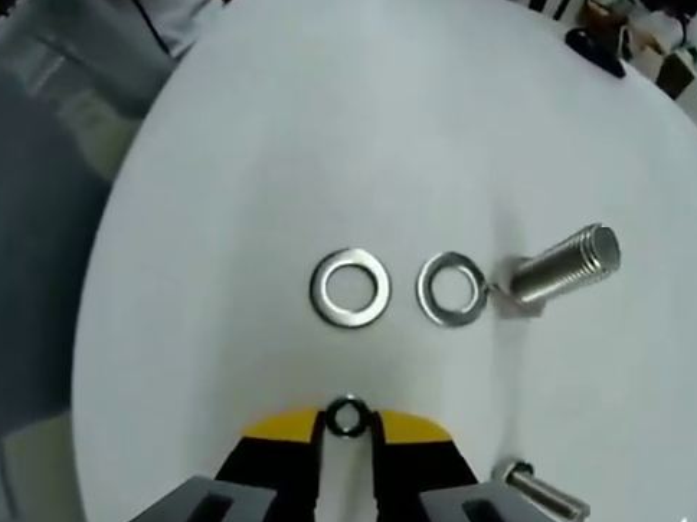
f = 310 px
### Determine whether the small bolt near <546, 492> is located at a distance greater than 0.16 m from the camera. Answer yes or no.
No

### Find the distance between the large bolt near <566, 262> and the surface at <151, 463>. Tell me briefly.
I get 0.202 m.

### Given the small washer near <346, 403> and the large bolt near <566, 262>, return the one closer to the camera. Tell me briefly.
The large bolt is nearer.

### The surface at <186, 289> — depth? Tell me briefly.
Close to 0.133 m.

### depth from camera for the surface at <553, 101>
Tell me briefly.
Close to 0.191 m.

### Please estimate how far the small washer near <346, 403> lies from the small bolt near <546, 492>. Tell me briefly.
The distance is about 0.095 m.

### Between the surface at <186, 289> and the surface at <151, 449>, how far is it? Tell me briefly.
It's about 0.085 m.

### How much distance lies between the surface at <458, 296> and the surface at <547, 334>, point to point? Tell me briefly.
The distance is about 0.056 m.

